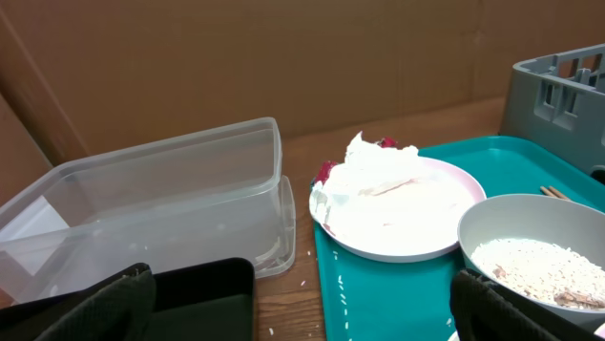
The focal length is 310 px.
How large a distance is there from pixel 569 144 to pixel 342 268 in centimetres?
30.1

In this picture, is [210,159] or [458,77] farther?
[458,77]

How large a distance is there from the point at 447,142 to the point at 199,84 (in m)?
0.440

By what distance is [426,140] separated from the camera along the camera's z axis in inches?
19.84

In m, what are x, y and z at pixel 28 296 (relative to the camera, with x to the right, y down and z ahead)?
(-0.274, 0.126, 0.308)

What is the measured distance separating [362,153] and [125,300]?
0.346 m

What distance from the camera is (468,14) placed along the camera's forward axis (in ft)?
1.719

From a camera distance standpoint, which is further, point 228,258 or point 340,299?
point 228,258

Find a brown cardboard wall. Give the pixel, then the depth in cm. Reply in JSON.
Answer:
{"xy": [283, 55], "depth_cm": 54.8}

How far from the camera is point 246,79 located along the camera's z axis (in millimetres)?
568

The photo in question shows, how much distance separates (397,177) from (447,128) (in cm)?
20.2

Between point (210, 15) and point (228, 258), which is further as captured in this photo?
point (210, 15)

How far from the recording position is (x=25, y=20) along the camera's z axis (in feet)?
1.686

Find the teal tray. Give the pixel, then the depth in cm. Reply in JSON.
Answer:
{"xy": [380, 296], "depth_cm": 27.3}

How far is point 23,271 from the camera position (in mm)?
294

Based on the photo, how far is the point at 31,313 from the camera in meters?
0.297

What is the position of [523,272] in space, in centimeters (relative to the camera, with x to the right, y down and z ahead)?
(18.6, 8.6, 25.7)

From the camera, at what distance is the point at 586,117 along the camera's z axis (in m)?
0.328

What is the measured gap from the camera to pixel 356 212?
14.30 inches
